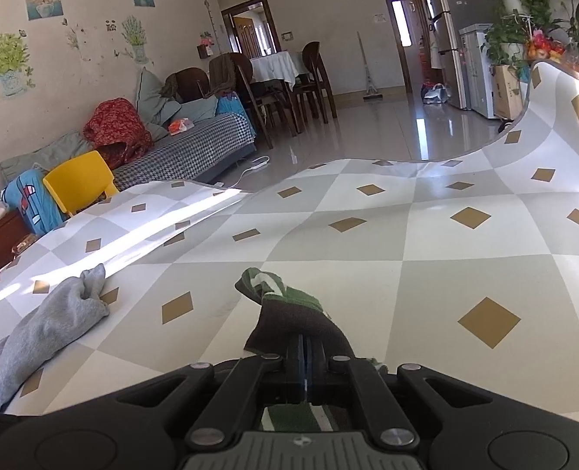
**Say the depth of the point at [561, 401]. Reply in plain English.**
It's about 0.138 metres away.

**What is the depth value of the point at [109, 230]? Reply in plain English.**
It's 0.788 metres away.

**Depth reading at the point at [203, 237]? Reply in plain English.**
Around 0.575 metres.

**is the point at [464, 91] closer than 1.4 metres to the camera**
no

**Measure the point at [464, 91] to the point at [538, 348], straight line. Reply in plain English.**
Roughly 2.837 metres.

**nearer the camera? the point at [458, 31] or the point at [397, 387]
Reply in plain English.**
The point at [397, 387], I think.

**Give an estimate of the distance between the point at [109, 230] and the point at [458, 31]. Reply in plain English.**
Close to 2.844 metres.

**dist the point at [561, 401] to the point at [203, 237]? Reply in plain English.**
roughly 0.565 metres

